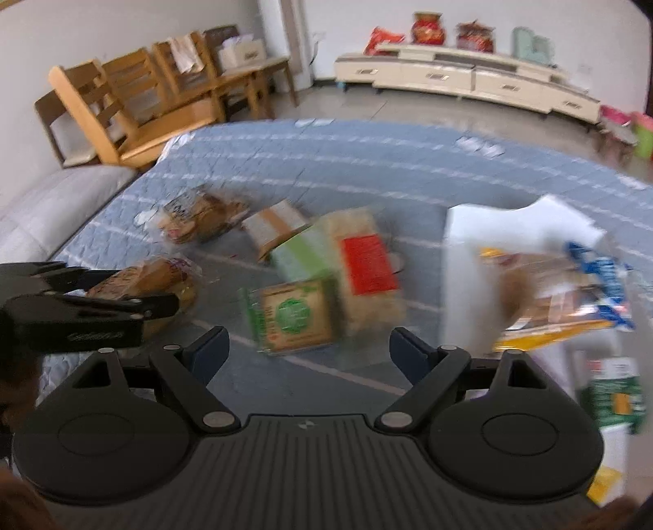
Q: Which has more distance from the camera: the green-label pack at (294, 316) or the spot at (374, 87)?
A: the spot at (374, 87)
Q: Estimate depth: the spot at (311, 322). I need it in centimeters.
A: around 17.9 centimeters
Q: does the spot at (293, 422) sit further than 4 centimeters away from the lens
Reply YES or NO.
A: YES
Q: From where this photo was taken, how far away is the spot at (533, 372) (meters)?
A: around 0.068 meters
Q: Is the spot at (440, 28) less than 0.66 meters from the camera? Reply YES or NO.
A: NO
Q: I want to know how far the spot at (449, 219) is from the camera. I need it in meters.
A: around 0.244 meters
